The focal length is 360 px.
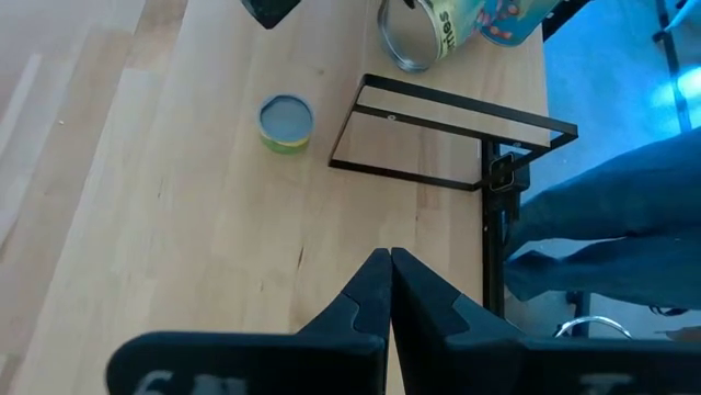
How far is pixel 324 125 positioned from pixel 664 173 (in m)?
0.672

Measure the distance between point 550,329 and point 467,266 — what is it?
1.078m

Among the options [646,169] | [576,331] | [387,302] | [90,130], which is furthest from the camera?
[576,331]

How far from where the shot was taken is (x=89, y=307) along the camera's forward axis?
1.140ft

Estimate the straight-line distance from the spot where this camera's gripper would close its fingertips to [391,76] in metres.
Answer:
0.256

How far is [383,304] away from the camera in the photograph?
2.72 inches

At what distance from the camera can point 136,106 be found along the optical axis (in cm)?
41.3

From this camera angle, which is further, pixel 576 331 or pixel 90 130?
pixel 576 331

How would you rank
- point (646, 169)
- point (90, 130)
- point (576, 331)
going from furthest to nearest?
point (576, 331) > point (646, 169) > point (90, 130)

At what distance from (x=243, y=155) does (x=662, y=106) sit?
221.4 centimetres

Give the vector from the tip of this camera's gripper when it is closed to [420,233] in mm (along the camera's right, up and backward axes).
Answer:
(75, -22, -345)

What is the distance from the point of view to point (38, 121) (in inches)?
15.10

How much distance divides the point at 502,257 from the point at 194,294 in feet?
1.241

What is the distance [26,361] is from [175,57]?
1.170 ft

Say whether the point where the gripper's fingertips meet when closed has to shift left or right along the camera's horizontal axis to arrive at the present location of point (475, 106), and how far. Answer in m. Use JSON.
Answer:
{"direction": "right", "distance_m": 0.092}

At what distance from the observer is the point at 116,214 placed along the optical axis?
1.236 ft

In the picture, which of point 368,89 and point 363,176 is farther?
point 363,176

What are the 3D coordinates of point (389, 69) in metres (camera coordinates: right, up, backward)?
(0.033, 0.121, -0.328)

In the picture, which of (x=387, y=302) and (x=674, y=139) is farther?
(x=674, y=139)

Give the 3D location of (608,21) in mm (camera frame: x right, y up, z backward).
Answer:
(1363, 959, -1876)

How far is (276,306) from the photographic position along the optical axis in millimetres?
389

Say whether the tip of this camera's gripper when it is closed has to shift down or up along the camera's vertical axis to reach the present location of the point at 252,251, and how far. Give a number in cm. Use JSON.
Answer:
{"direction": "down", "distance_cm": 3.8}

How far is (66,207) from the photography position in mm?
367

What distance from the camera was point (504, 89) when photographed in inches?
13.85

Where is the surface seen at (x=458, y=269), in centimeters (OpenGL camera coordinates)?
(13.4, -8.7, -45.3)

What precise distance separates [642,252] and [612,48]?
159.2 cm

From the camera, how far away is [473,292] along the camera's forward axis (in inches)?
17.70
